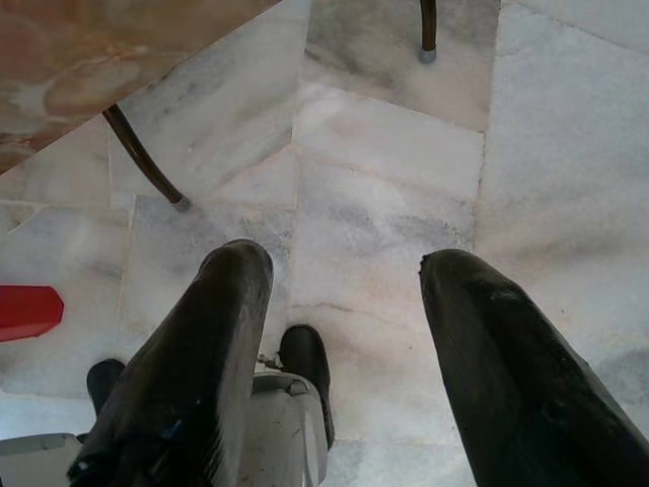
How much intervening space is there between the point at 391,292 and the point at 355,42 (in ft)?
1.363

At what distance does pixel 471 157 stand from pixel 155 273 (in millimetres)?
544

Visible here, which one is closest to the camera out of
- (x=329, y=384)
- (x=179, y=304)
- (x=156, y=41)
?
(x=179, y=304)

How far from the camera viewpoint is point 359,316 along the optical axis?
0.650 meters

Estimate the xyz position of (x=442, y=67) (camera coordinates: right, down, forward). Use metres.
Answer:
(0.196, -0.284, 0.668)

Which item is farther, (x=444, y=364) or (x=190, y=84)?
(x=190, y=84)

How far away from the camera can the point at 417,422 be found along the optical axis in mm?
636

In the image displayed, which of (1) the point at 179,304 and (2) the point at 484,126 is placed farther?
(2) the point at 484,126

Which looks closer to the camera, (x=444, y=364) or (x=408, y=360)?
(x=444, y=364)

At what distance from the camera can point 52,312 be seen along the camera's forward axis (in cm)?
64.1

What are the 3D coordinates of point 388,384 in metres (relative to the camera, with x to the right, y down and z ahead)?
(0.103, 0.225, 0.641)

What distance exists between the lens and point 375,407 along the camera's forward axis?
63.9 centimetres

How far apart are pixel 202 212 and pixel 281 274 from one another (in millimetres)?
164

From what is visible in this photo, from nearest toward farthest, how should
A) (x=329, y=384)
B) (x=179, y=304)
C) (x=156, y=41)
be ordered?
(x=179, y=304)
(x=156, y=41)
(x=329, y=384)

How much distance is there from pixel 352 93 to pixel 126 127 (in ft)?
1.143

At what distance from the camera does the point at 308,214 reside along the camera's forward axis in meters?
0.661

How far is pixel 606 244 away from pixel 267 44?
0.644 meters

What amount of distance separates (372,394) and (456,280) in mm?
607

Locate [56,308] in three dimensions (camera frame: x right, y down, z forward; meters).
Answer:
(-0.424, 0.108, 0.648)

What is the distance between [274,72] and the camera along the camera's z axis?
676mm

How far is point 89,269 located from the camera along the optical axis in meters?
0.666

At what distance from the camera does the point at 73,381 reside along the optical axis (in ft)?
2.148

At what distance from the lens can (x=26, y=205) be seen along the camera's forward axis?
26.66 inches
